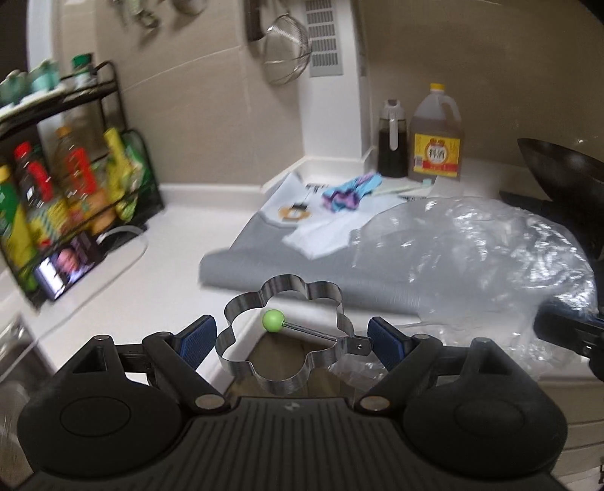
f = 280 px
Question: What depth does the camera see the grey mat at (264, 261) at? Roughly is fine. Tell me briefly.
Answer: The distance from the camera to the grey mat at (264, 261) is 37cm.

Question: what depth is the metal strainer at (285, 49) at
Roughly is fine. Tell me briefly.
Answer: Looking through the camera, the metal strainer at (285, 49) is about 46cm away.

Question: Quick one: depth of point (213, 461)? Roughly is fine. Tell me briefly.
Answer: The camera sees point (213, 461) at a depth of 4cm.

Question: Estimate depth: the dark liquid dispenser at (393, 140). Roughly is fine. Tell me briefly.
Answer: Along the camera's viewing axis, the dark liquid dispenser at (393, 140) is 60cm out.

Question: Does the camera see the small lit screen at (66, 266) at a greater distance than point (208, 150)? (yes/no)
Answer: no

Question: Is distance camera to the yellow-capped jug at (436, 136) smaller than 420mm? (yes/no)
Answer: no

